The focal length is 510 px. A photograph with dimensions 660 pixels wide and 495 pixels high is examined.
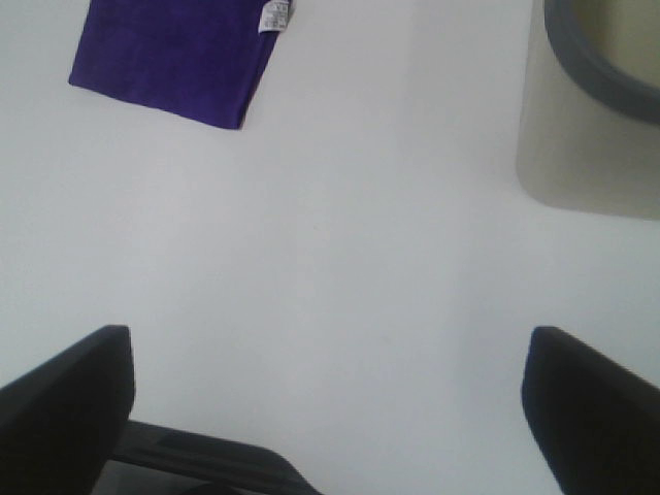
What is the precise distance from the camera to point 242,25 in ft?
1.502

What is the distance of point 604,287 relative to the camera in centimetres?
37.2

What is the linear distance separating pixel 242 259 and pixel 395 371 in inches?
5.94

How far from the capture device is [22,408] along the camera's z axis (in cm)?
8.1

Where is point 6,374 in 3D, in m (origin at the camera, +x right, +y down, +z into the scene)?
(-0.277, 0.124, 0.446)

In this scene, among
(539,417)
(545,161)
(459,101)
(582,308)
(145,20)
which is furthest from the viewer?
(145,20)

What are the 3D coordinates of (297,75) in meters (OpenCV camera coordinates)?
(-0.028, -0.133, 0.446)

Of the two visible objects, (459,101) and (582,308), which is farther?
(459,101)

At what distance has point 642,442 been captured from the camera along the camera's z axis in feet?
0.267

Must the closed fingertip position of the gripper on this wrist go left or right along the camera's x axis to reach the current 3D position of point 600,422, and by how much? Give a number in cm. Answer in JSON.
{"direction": "right", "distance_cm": 4.8}

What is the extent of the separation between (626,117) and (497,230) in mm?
196

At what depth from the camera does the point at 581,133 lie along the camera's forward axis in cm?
23.7

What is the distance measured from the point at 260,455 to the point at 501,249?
0.784 ft

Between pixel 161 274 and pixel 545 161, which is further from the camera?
pixel 161 274

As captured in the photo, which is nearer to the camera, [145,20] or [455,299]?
[455,299]

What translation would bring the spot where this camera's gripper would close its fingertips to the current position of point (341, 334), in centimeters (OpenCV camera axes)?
(0.9, 5.0, 27.9)

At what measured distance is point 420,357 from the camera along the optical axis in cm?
38.6

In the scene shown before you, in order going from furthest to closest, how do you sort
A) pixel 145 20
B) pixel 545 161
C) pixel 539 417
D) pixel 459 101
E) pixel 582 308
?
pixel 145 20
pixel 459 101
pixel 582 308
pixel 545 161
pixel 539 417

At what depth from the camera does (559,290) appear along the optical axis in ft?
1.238

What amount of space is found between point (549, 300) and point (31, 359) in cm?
42.3

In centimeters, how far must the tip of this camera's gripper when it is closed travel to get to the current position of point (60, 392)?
5.6

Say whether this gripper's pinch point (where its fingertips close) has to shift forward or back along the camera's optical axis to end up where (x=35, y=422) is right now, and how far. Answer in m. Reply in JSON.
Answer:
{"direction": "back", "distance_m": 0.038}

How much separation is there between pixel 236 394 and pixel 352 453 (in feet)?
0.326

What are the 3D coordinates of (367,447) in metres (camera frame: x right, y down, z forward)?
(0.028, 0.160, 0.382)

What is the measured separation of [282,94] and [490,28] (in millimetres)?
179

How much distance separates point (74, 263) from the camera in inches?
17.81

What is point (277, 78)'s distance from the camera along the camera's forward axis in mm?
449
